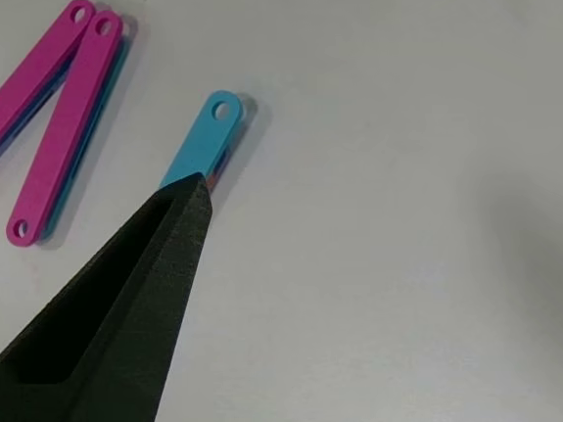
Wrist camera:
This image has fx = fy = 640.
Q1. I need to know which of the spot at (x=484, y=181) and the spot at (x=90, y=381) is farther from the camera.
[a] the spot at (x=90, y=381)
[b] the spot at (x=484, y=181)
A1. [b]

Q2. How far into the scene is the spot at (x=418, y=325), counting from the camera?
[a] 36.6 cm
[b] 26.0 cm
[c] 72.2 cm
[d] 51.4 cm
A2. [b]

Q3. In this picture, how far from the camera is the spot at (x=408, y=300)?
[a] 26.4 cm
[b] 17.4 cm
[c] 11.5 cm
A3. [a]

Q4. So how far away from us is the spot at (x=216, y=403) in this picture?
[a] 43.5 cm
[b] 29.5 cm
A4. [b]

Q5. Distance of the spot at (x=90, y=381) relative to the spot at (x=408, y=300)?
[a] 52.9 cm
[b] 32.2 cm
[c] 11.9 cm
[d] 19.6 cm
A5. [d]

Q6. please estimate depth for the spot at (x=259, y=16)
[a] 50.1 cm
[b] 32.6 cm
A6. [b]

